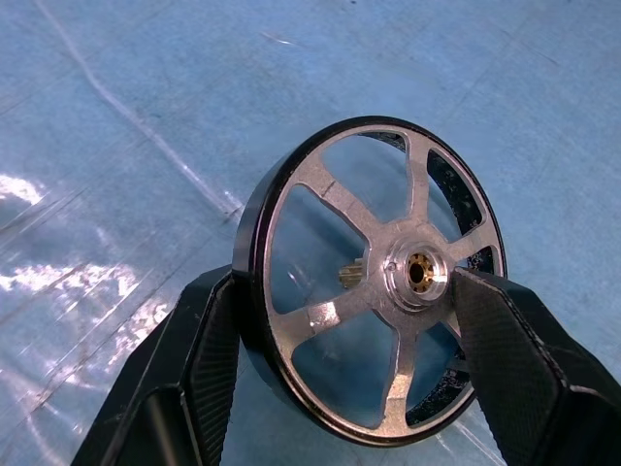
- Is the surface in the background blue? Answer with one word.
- Yes
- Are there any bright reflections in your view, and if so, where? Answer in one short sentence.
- Yes, there are bright, glossy reflections on the clear plastic covering at the left.
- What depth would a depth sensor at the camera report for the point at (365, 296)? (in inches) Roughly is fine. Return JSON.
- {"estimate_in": 4}
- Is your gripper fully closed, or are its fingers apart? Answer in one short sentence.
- The gripper is partly open, with its two fingers apart.
